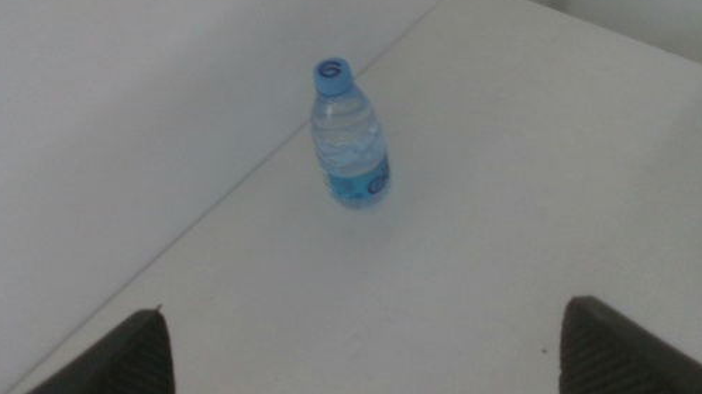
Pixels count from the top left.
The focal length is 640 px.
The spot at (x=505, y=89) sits 706mm from the camera.
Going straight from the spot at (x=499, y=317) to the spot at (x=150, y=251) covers 352mm.
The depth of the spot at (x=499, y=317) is 551mm.
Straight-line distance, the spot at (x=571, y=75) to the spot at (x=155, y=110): 434mm.
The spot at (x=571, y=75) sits 693mm from the camera.
